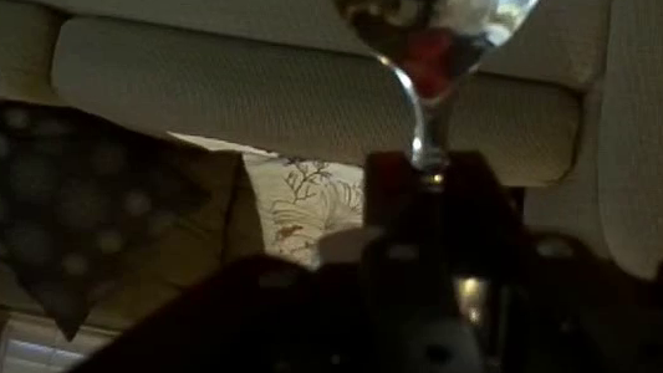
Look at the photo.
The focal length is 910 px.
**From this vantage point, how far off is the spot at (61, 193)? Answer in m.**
1.55 meters.

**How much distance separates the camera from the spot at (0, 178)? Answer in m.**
1.56 meters.

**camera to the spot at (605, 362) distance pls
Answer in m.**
0.10 meters.

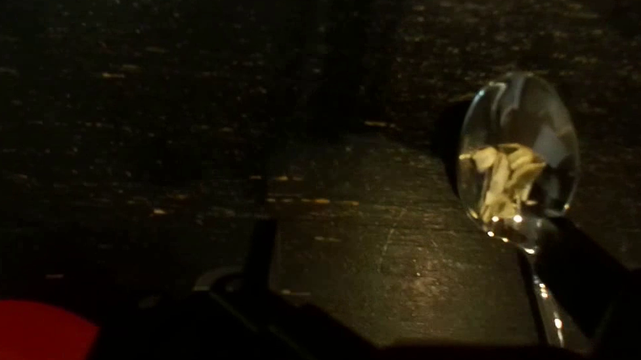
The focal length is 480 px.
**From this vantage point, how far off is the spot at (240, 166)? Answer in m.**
0.18 meters.

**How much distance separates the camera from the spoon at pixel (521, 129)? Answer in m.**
0.17 meters.

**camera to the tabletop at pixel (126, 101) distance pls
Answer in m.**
0.18 meters.

